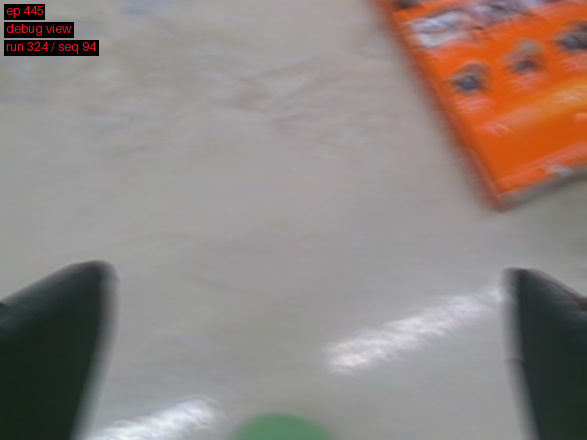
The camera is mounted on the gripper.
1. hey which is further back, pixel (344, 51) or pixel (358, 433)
pixel (344, 51)
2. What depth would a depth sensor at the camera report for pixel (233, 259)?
roughly 345 mm
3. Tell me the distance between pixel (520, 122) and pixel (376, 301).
roughly 114 mm
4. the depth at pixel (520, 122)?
roughly 333 mm
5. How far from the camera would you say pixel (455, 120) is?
roughly 342 mm
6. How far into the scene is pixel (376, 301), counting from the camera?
roughly 333 mm
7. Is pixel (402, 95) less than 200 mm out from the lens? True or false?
false
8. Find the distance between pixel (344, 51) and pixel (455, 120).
roughly 81 mm
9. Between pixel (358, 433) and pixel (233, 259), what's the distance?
roughly 101 mm
